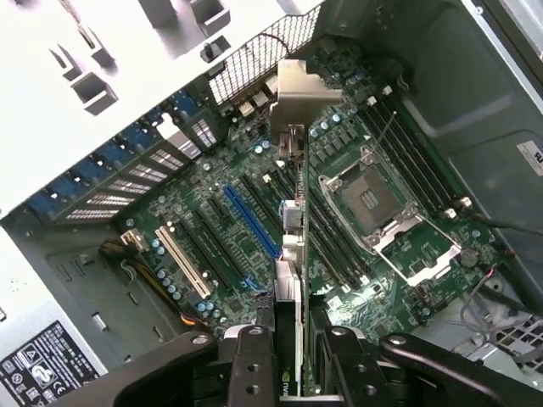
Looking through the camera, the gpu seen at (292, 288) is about 14.5cm away.
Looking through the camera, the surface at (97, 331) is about 22.4cm away.
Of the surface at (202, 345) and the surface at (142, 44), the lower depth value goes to the surface at (202, 345).
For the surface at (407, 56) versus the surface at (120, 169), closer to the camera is the surface at (120, 169).
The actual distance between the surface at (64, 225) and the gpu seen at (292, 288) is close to 21.7cm.
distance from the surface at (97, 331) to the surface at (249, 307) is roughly 16.0cm
